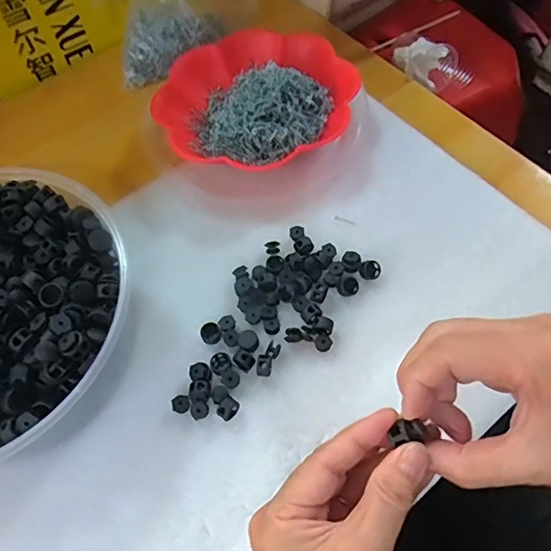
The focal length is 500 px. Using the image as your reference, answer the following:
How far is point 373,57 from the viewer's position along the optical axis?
622mm

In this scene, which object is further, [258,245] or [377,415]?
[258,245]

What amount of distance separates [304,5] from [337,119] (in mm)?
281

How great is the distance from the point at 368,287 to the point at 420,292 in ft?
0.152

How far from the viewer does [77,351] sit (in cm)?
33.7

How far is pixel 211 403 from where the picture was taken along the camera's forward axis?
0.413 meters

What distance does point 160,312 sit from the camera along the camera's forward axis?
0.456m

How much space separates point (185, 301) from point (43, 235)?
0.433ft

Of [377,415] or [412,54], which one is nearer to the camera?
[377,415]

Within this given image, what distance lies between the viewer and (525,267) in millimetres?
455

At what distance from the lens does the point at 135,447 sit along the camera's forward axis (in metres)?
0.406

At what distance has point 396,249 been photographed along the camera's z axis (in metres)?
0.473

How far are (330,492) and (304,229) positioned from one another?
0.280 meters

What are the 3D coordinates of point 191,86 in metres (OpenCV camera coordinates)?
(-0.096, -0.216, 0.569)

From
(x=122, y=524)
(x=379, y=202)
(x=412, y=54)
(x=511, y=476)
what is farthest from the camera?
(x=412, y=54)

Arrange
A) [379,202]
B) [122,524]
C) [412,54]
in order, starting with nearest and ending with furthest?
1. [122,524]
2. [379,202]
3. [412,54]

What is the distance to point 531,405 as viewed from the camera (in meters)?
0.225

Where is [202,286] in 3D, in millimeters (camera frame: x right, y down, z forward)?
(-69, 10, 468)

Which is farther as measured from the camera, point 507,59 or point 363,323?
point 507,59

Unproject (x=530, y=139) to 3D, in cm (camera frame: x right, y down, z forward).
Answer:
(57.1, -30.6, 111.4)

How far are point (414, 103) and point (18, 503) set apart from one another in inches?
22.65

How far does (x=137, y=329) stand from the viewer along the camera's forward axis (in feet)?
1.468

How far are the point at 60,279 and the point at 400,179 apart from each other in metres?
0.336
